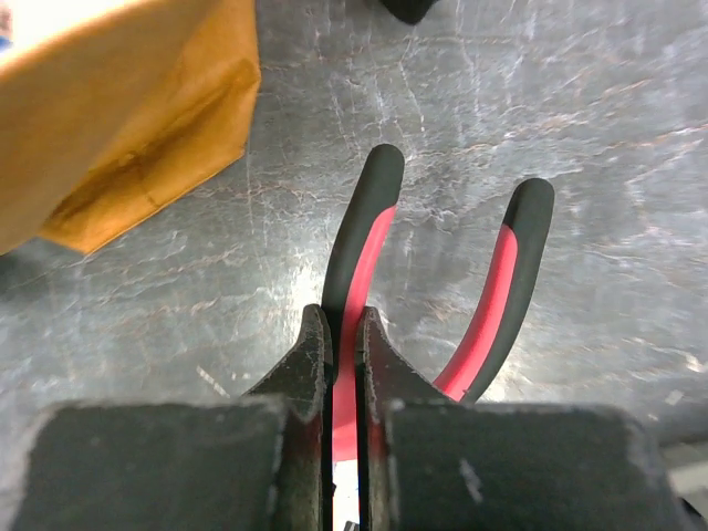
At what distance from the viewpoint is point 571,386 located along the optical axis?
0.20m

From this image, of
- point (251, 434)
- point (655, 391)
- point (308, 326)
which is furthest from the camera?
point (655, 391)

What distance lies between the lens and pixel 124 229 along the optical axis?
22.0 centimetres

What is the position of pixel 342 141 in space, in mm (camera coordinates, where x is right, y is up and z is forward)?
(-5, 62, 213)

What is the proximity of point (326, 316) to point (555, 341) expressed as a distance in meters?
0.13

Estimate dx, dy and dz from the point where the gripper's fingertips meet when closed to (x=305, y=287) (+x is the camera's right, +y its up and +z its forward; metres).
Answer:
(-0.021, 0.008, 0.070)

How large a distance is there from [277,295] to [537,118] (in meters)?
0.15

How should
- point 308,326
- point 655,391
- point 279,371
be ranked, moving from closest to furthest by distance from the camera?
point 279,371 < point 308,326 < point 655,391

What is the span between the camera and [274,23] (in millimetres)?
214

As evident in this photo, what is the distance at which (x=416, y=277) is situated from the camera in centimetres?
21.2

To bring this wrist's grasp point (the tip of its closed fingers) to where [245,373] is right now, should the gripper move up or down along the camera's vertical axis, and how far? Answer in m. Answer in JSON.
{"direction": "down", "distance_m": 0.038}

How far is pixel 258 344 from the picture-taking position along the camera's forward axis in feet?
0.73

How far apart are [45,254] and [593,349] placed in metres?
0.29

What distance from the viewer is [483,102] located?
20.3 centimetres

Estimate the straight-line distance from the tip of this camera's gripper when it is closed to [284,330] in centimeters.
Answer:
8.1

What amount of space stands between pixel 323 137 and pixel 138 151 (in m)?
0.09

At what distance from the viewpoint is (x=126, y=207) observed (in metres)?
0.21

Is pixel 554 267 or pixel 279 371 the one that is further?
pixel 554 267

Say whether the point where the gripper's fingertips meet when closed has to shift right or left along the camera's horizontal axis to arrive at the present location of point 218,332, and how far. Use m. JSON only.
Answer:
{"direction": "left", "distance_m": 0.068}

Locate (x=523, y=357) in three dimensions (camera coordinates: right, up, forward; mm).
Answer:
(82, -43, 207)

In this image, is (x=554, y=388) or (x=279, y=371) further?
(x=554, y=388)

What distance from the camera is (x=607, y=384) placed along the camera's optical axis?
20.3 centimetres

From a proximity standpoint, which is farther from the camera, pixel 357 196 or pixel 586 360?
pixel 586 360

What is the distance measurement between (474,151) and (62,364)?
9.76 inches

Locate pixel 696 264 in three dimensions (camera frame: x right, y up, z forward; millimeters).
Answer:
(156, 1, 195)

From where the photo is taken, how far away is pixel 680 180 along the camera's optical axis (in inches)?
7.63

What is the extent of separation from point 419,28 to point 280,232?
119mm
